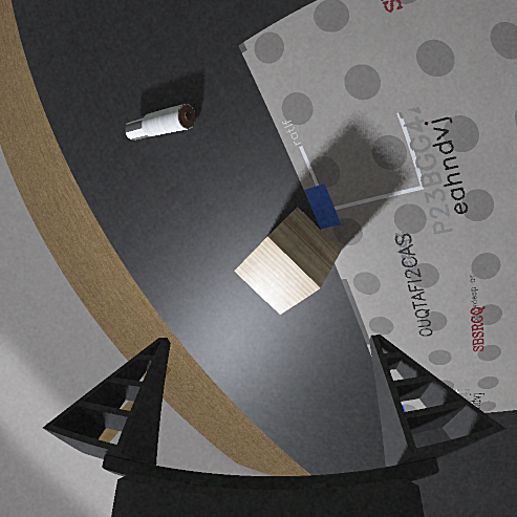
<question>distance gripper fingertips→the cube?
(A) 2.3 inches
(B) 4.6 inches
(C) 9.2 inches
(D) 1.1 inches</question>
<answer>(A) 2.3 inches</answer>
<question>How deep is the spot at pixel (x=295, y=151) relative to the fingertips, in the gripper's pointing direction?
(A) 4.1 inches
(B) 19.1 inches
(C) 11.4 inches
(D) 6.8 inches</question>
<answer>(A) 4.1 inches</answer>
<question>Right or left: which way to slide the gripper toward the battery?
(A) right
(B) left</question>
<answer>(B) left</answer>
<question>What's the range from the camera to the battery?
(A) 29.1 inches
(B) 14.5 inches
(C) 7.2 inches</question>
<answer>(C) 7.2 inches</answer>
<question>Robot self-check: advance 3 inches in gripper direction; still short of the spot at pixel (x=507, y=281)?
(A) No
(B) Yes</question>
<answer>(A) No</answer>
